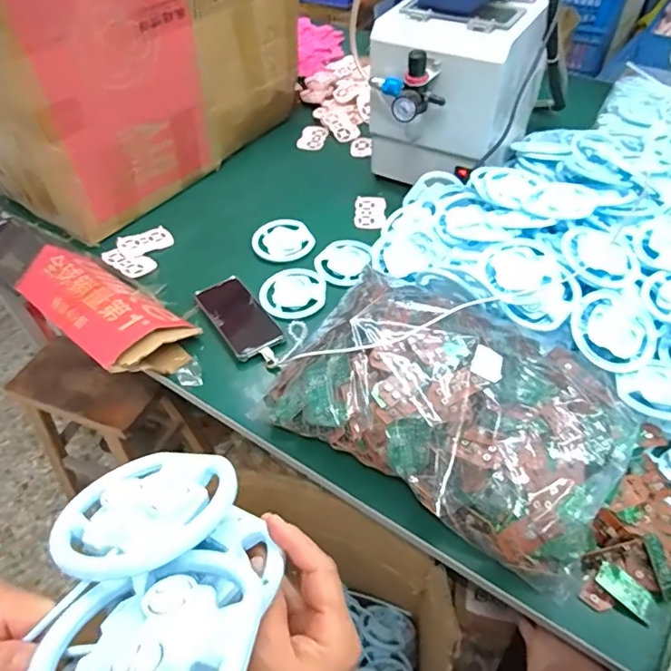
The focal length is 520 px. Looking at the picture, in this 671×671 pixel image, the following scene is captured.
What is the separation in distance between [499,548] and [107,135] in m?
0.805

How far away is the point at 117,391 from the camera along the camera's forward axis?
3.508 ft

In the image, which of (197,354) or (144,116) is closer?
(197,354)

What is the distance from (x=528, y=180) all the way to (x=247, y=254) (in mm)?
468

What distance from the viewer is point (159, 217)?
961mm

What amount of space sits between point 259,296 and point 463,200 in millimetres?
366

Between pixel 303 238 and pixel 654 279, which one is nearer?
pixel 654 279

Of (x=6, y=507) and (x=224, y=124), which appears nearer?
(x=224, y=124)

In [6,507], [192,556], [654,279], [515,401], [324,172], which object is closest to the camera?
[192,556]

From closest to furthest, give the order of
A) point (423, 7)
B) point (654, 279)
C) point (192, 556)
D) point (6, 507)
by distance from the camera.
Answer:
point (192, 556)
point (654, 279)
point (423, 7)
point (6, 507)

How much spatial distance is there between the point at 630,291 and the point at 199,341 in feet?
1.962

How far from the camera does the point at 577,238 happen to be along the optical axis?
0.728 metres

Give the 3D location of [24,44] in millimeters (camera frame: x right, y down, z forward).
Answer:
(-403, -376, 678)

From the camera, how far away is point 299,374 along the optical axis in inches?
24.73

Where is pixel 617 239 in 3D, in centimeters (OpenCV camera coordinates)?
(40.5, -13.7, 75.1)

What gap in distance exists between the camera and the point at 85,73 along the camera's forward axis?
752mm

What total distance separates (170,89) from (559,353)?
72.9cm

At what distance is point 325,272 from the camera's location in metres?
0.850

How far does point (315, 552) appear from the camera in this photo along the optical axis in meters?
0.303

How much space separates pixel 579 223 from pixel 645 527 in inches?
16.23

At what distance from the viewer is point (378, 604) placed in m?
1.034

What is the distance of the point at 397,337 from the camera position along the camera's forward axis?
23.88 inches

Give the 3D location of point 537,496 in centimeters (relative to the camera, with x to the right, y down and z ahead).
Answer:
(20.3, 16.2, 52.7)
